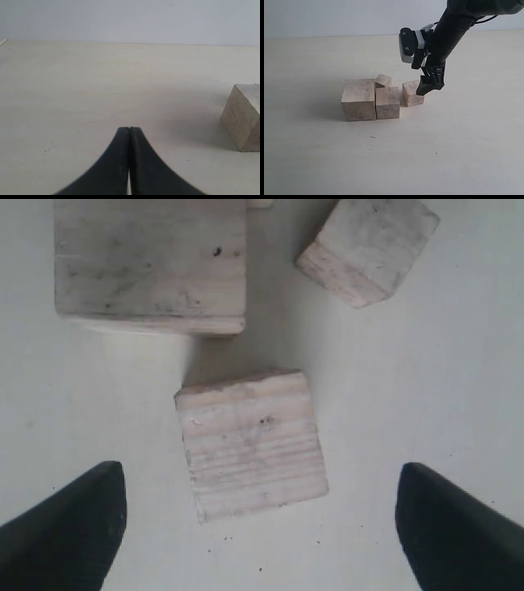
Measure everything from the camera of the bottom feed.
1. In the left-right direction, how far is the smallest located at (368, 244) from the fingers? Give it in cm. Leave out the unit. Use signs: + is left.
-4.5
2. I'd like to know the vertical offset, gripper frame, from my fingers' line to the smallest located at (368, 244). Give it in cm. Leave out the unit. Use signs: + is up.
6.6
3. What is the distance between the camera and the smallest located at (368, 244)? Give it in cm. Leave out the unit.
16.4
